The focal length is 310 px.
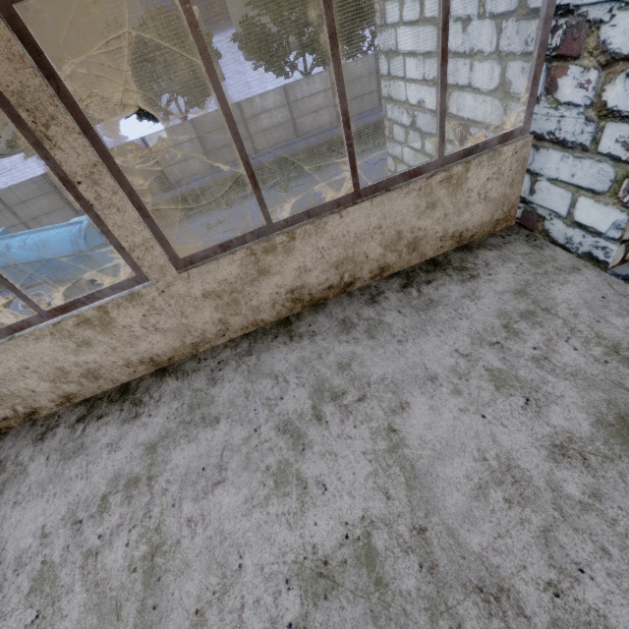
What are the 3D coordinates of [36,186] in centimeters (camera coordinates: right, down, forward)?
(-1573, -726, 1781)

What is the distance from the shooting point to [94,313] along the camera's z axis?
7.72ft

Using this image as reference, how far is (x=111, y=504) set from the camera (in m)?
2.08

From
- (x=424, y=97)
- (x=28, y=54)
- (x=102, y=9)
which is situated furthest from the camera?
(x=102, y=9)

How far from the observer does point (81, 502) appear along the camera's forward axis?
84.3 inches

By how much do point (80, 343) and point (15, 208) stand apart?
75.2ft

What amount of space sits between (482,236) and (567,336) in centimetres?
130

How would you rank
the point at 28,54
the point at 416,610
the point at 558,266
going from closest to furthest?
the point at 416,610, the point at 28,54, the point at 558,266

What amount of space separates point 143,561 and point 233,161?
21904 mm

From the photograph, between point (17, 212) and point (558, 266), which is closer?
point (558, 266)

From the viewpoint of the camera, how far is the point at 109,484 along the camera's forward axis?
2186 mm

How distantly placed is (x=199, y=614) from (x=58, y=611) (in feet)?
2.81

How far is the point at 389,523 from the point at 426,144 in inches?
160

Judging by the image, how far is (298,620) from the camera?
1.46 meters

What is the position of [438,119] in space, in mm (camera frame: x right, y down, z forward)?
(893, -1401, 2258)

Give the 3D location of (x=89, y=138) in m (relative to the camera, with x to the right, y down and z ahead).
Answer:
(-1.25, -0.98, 1.74)

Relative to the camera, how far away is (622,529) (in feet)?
4.62

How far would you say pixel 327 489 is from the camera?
182 cm

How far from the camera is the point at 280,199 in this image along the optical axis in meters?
16.4

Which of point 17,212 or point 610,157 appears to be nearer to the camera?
point 610,157

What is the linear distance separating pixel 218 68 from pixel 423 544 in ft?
269

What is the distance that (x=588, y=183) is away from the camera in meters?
2.27

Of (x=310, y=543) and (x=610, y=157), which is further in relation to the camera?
(x=610, y=157)
